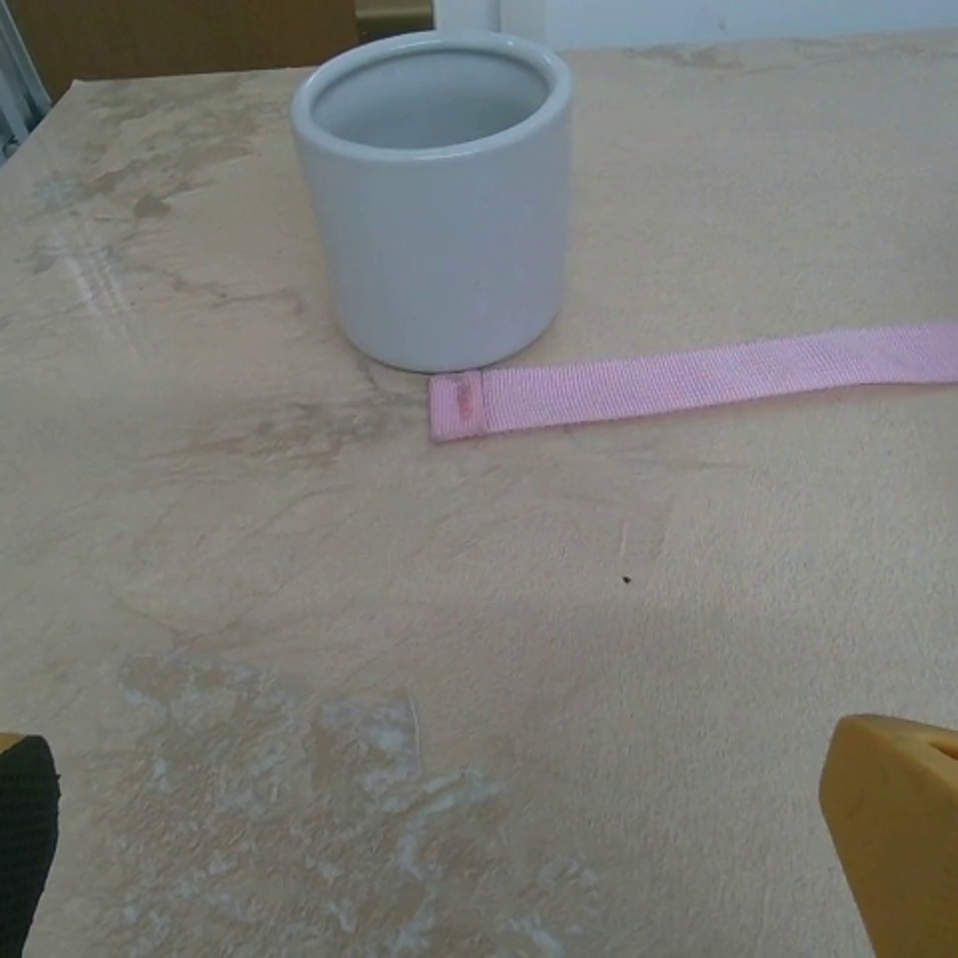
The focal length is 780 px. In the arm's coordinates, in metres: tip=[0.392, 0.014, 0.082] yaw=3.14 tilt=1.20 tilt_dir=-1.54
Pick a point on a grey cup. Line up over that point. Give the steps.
Grey cup: at (436, 200)
Spot straight below the gripper: (469, 917)
Offset right in the image: about 0.000 m
Offset up in the image: about 0.139 m
Image right, in the arm's axes = (cos(yaw), sin(yaw)) = (cos(3.14), sin(3.14)) = (-1.000, 0.002)
Image up, in the arm's axes = (-sin(yaw), cos(yaw)) = (-0.002, -1.000)
Move = offset right * image right + offset up * image up = 0.000 * (-1.000, 0.002) + 0.139 * (-0.002, -1.000) = (0.000, -0.139) m
Goal = tip + move = (0.392, 0.014) + (0.000, -0.139) = (0.392, -0.125) m
Length of the move = sqrt(0.000^2 + (-0.139)^2) = 0.139 m
Lined up before the move (within 0.02 m)? 0.139 >= 0.02, so no
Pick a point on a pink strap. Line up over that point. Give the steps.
Pink strap: at (751, 372)
Spot straight below the gripper: (469, 917)
Offset right in the image: about 0.087 m
Offset up in the image: about 0.138 m
Image right, in the arm's axes = (cos(yaw), sin(yaw)) = (cos(3.14), sin(3.14)) = (-1.000, 0.002)
Image up, in the arm's axes = (-sin(yaw), cos(yaw)) = (-0.002, -1.000)
Move = offset right * image right + offset up * image up = 0.087 * (-1.000, 0.002) + 0.138 * (-0.002, -1.000) = (-0.087, -0.138) m
Goal = tip + move = (0.392, 0.014) + (-0.087, -0.138) = (0.305, -0.124) m
Length of the move = sqrt((-0.087)^2 + (-0.138)^2) = 0.163 m
Lined up before the move (within 0.02 m)? 0.163 >= 0.02, so no
